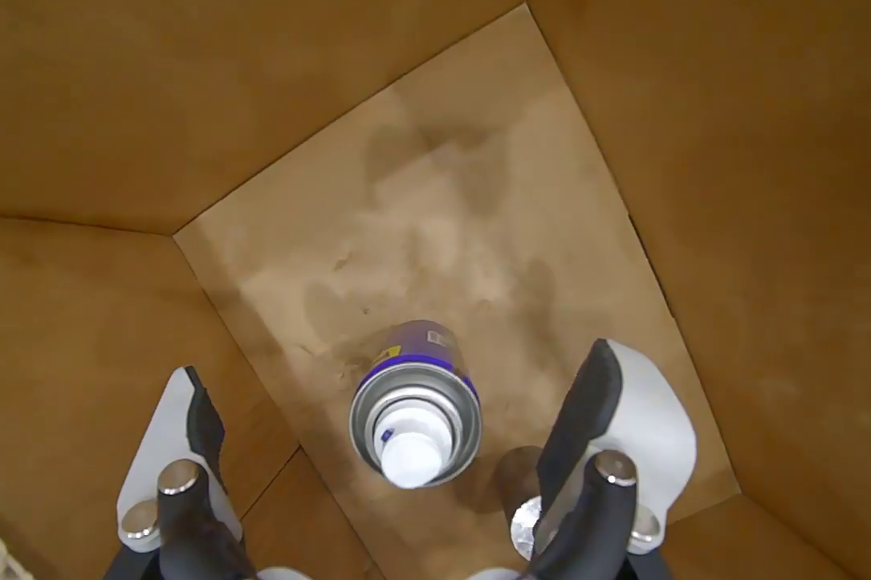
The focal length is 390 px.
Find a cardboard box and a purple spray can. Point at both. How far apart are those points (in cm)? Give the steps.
Cardboard box: at (65, 105), depth: about 10.1 cm
Purple spray can: at (417, 395), depth: about 11.7 cm
Offset across the image: about 12.8 cm
Depth offset = 11.7 - 10.1 = 1.6 cm
Distance = sqrt(offset across the image^2 + depth offset^2) = sqrt(12.8^2 + 1.6^2) = 12.9 cm
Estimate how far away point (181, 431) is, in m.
0.093
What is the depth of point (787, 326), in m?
0.121
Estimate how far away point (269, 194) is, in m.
0.211
